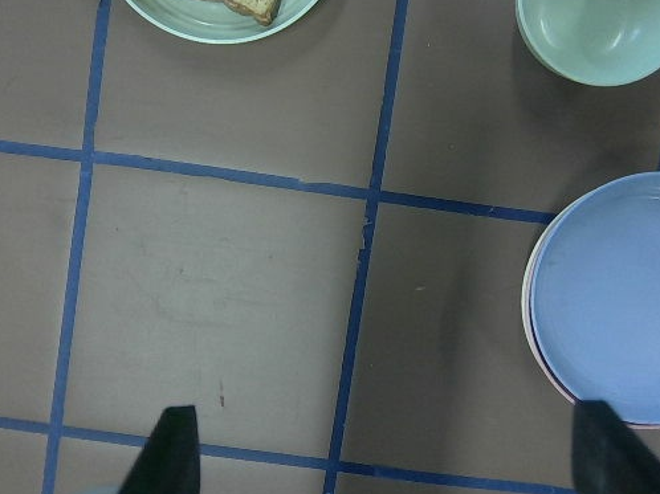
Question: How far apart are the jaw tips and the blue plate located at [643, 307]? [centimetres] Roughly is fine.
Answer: 45 cm from the fingertips.

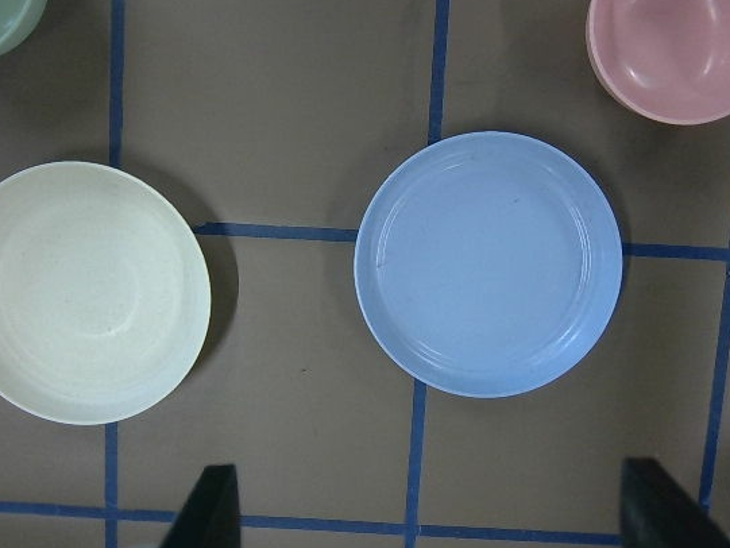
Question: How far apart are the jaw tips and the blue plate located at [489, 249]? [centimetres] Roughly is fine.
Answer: 34 cm from the fingertips.

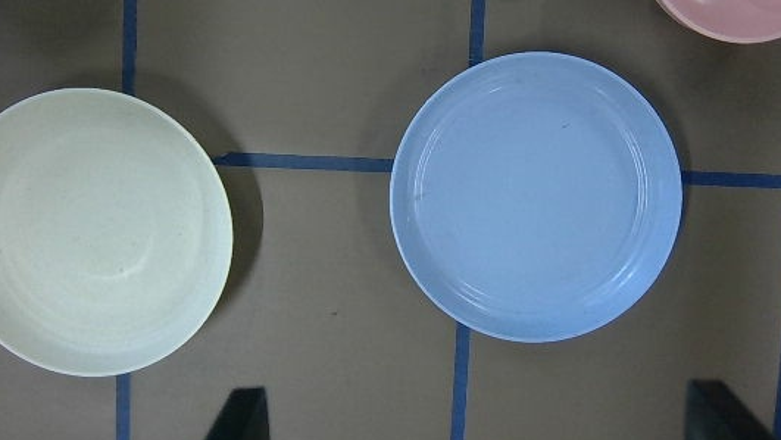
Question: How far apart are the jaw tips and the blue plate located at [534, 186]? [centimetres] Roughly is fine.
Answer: 34 cm from the fingertips.

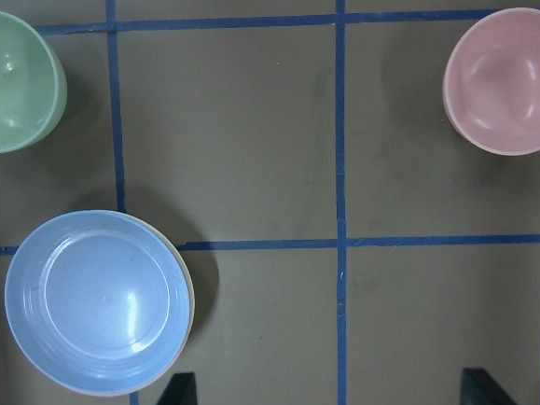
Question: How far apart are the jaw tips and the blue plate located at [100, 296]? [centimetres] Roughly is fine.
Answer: 41 cm from the fingertips.

